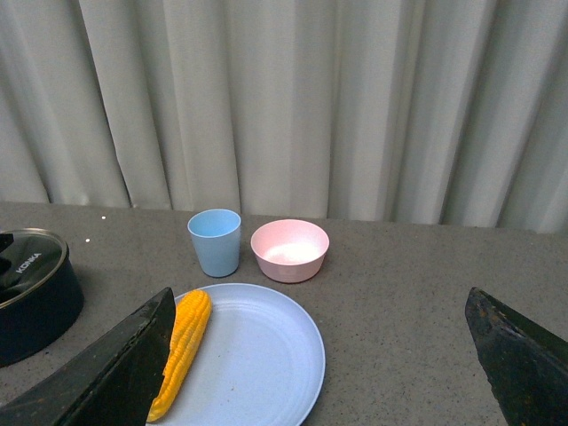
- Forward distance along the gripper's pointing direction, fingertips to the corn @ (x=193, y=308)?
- Approx. 235mm.
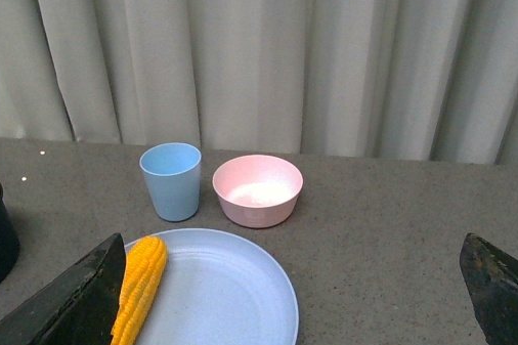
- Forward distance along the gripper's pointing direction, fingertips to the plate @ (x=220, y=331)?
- Approx. 177mm.
